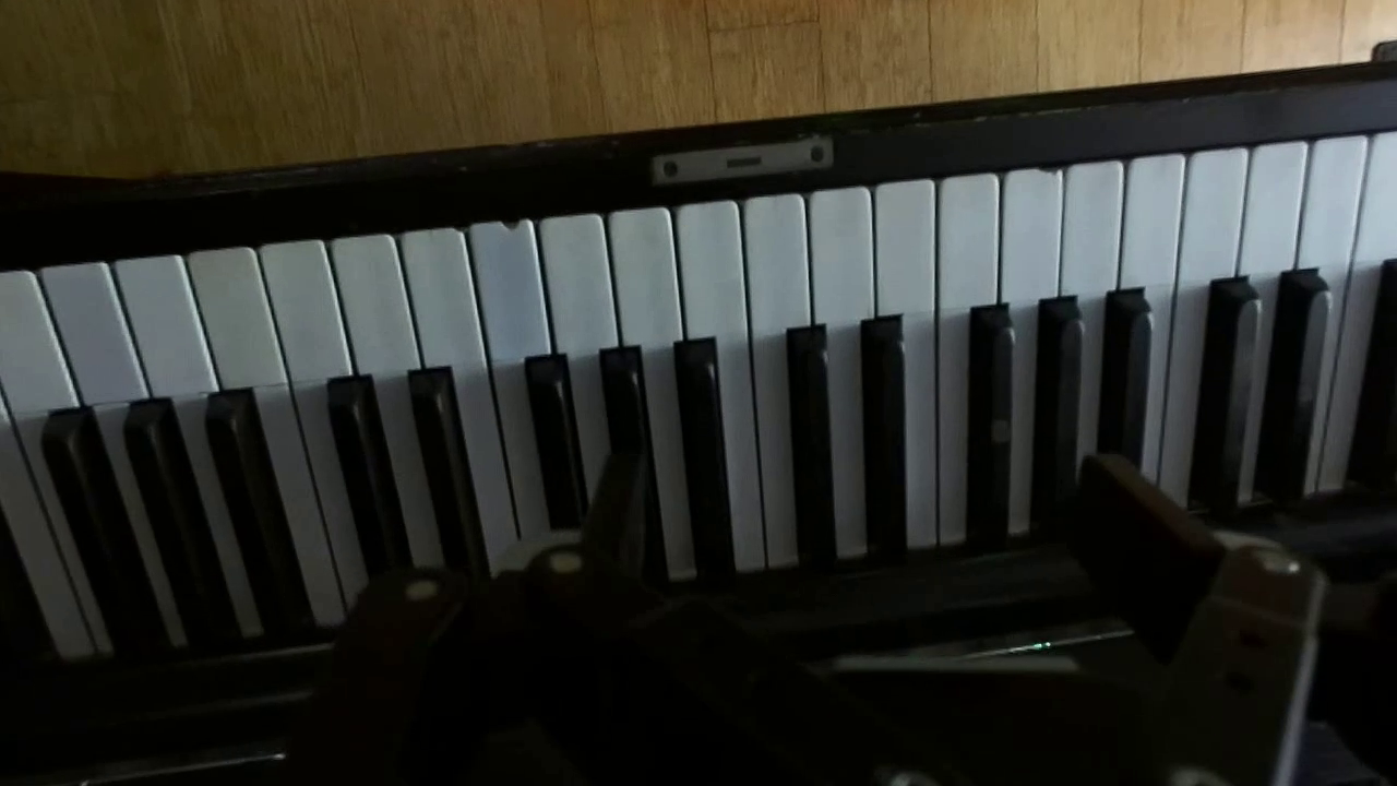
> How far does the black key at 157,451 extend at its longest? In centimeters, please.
I'd put the black key at 157,451 at 9.5 centimeters.
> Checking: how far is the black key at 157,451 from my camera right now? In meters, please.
Approximately 0.279 meters.
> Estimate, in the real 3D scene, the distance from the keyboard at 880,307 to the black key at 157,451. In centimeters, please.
I get 26.1 centimeters.
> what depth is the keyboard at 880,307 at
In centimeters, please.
About 29.7 centimeters from the camera.
